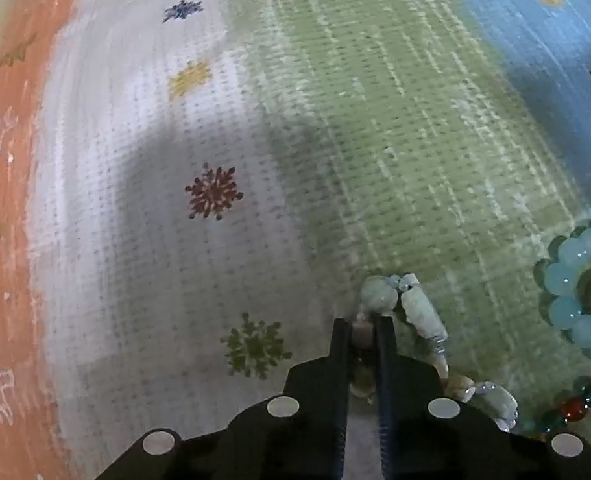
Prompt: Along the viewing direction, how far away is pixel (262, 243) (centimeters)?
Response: about 14cm

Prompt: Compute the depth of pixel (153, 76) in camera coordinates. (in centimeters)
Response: about 17cm

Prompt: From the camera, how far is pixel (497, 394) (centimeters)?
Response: about 11cm

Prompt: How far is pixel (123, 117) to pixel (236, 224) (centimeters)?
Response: about 8cm

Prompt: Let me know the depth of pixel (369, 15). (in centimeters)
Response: about 17cm

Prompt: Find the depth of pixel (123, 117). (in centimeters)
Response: about 17cm

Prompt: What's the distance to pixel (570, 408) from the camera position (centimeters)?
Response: about 10cm

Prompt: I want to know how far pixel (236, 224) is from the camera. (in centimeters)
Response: about 14cm

